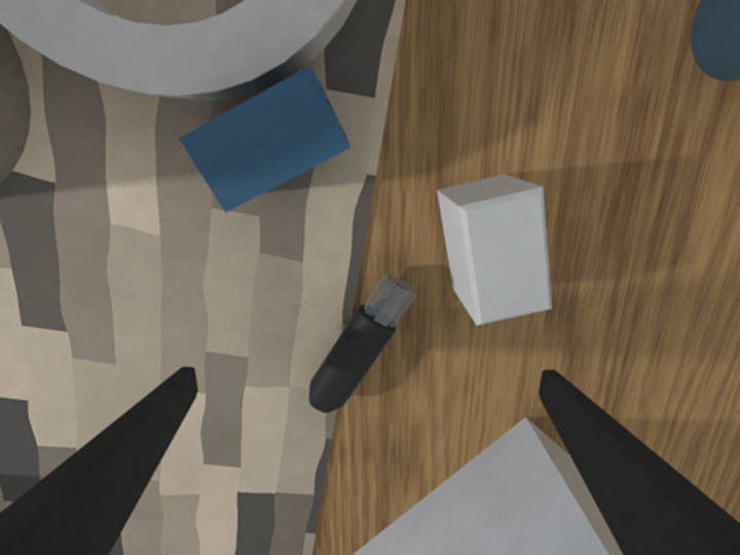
estimated depth of the block at pixel [496, 247]: 11.3 cm
deeper of the spot at [625, 244] and the spot at [361, 105]: the spot at [625, 244]
the plug at pixel [360, 344] distance to camera: 14.1 cm
estimated depth of the spot at [337, 302]: 14.9 cm
direct distance the spot at [705, 242]–the plug at pixel [360, 344]: 13.0 cm
camera depth of the spot at [192, 303]: 14.7 cm
distance between the block at pixel [496, 247] and the spot at [625, 244]: 6.7 cm
